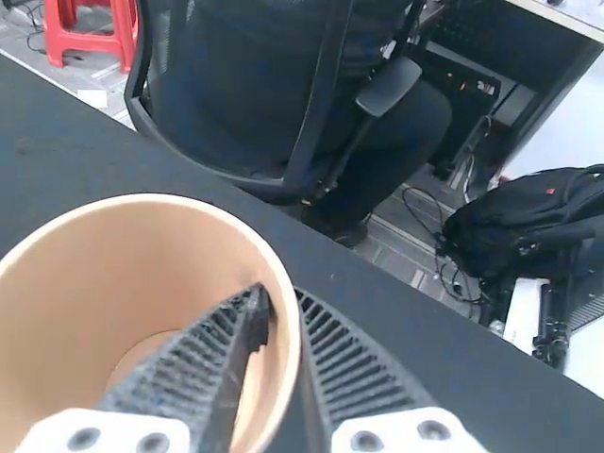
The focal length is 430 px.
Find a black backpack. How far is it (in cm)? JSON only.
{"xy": [519, 230], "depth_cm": 79.4}
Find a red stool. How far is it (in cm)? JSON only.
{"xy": [123, 44], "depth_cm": 144.0}
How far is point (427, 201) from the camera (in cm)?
101.9
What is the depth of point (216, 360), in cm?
9.9
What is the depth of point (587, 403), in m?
0.381
